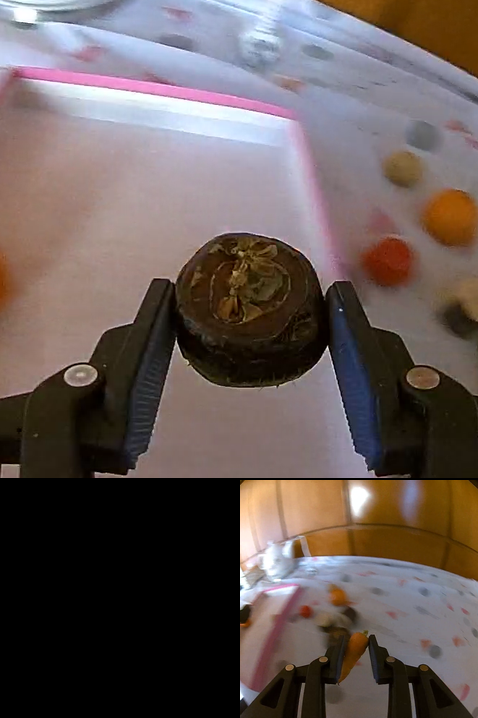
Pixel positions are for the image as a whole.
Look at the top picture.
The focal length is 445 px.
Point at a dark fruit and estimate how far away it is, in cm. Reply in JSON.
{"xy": [248, 308], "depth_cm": 10.4}
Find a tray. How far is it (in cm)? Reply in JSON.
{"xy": [304, 172], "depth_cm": 25.0}
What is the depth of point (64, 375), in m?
0.074
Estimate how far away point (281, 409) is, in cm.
17.3
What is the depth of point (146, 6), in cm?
39.5
